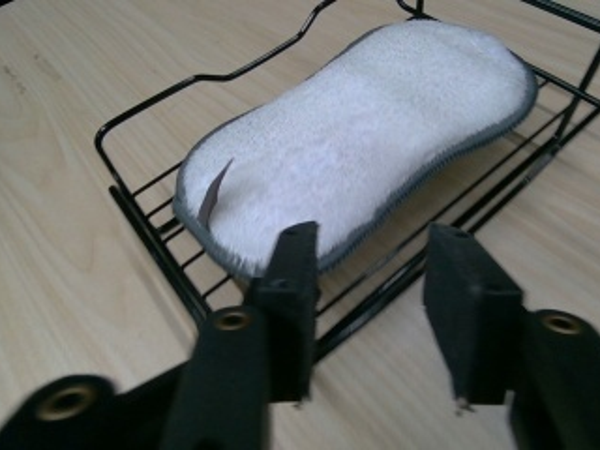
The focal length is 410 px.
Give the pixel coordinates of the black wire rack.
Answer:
[160,255]

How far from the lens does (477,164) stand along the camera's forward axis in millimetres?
209

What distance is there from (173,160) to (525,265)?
0.202 meters

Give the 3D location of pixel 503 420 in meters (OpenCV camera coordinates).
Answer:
(0.076, 0.073, 0.146)

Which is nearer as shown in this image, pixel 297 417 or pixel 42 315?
pixel 297 417

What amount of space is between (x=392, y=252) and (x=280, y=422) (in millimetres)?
88

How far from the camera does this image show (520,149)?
8.25 inches

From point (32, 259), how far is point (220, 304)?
11.5 cm

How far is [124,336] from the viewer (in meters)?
0.196

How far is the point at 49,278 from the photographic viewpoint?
0.728 feet

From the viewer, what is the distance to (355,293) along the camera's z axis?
0.601 feet

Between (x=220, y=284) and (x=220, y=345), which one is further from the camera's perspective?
(x=220, y=284)

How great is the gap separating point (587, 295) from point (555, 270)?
1.5 centimetres

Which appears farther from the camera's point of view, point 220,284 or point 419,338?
point 220,284

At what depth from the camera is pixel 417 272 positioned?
0.183 metres

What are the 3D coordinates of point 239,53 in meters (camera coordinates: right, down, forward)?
(-0.044, -0.125, 0.301)

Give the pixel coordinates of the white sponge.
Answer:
(357, 143)

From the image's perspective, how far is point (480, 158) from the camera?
0.210 metres

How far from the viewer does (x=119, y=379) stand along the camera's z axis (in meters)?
0.185
